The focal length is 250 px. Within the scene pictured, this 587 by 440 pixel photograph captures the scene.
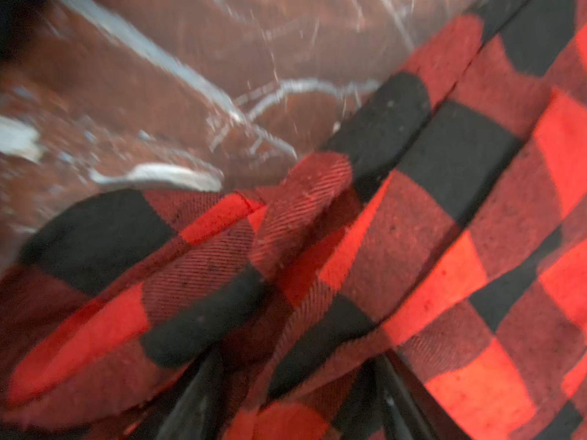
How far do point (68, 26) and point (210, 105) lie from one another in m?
0.054

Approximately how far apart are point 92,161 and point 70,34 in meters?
0.042

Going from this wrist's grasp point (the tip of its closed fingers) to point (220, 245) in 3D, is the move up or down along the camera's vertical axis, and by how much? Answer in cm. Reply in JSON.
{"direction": "up", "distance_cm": 4.2}

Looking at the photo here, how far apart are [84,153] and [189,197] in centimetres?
4.0

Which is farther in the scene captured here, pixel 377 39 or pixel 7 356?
pixel 377 39

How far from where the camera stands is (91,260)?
92 millimetres

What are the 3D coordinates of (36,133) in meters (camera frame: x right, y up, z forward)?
(-0.093, 0.029, 0.091)

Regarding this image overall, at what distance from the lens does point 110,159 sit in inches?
3.74

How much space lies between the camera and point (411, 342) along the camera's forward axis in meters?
0.093

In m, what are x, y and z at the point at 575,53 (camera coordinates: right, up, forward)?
(0.111, 0.061, 0.094)

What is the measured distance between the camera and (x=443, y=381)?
100 mm

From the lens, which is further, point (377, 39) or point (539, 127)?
point (377, 39)

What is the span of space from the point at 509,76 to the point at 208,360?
14.9 cm

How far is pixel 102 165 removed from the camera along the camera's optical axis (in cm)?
9.5

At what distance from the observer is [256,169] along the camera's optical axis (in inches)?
4.07

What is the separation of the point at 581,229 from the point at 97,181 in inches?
7.42

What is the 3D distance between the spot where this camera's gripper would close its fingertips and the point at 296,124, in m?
0.089

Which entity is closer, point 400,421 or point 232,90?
point 400,421

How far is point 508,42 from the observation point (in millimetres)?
97

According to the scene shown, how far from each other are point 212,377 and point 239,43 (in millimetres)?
120

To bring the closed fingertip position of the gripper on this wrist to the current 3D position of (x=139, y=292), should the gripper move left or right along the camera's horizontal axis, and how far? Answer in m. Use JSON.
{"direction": "left", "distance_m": 0.053}

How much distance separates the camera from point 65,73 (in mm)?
91

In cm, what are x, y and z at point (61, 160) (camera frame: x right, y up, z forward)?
(-8.5, 2.1, 9.2)

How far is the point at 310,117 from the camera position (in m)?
0.105

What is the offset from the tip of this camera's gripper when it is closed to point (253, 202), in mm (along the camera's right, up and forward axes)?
(-17, 57, 3)
